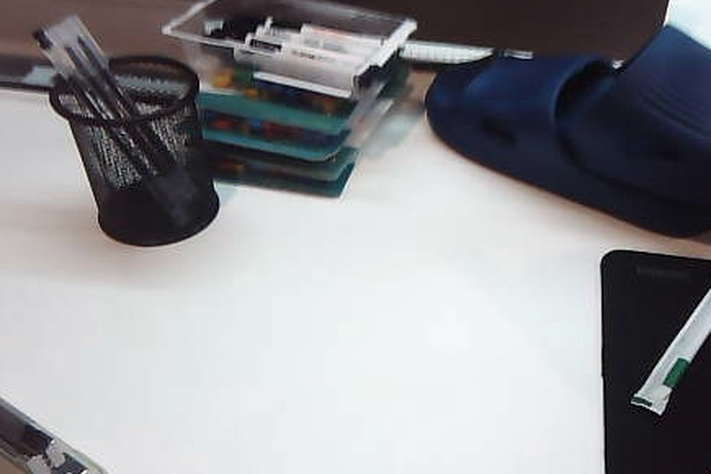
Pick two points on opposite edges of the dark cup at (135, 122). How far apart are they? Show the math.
Real span ≈ 12.9 cm
Opposite edges: (113, 59), (176, 241)
Apparent span = √((176 - 113)² + (241 - 59)²) = 193 px
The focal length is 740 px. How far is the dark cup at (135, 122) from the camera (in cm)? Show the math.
Distance = focal length × real span / apparent span = 740 × 12.9 / 193 = 49.5 cm
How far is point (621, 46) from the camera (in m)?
0.719
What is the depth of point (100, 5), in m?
0.684
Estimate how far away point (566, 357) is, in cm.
46.5
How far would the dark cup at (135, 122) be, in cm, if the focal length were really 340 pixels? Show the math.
Distance = focal length × real span / apparent span = 340 × 12.9 / 193 = 22.7 cm
